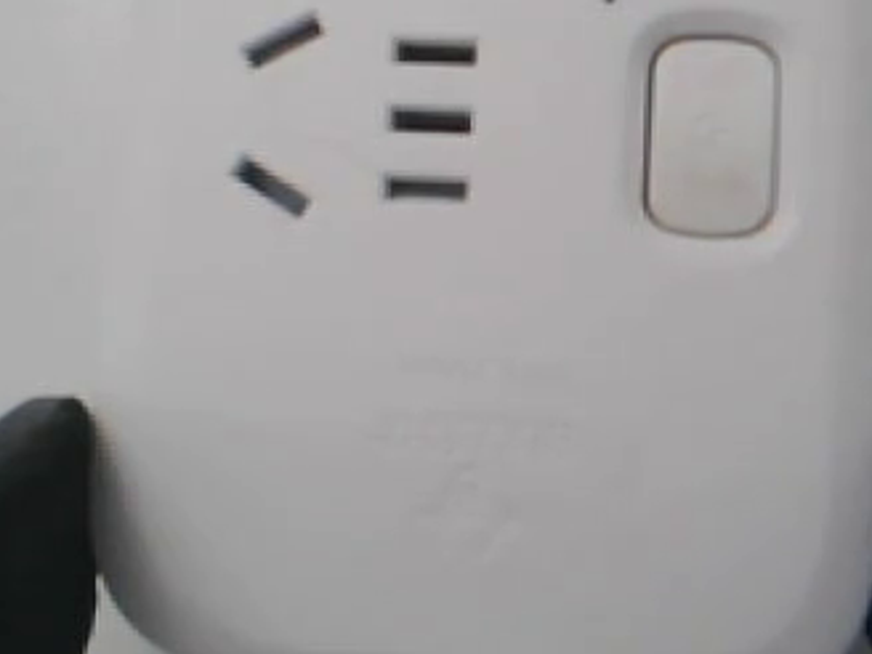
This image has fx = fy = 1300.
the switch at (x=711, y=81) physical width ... 0.4 in
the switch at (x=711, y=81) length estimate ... 0.7 in
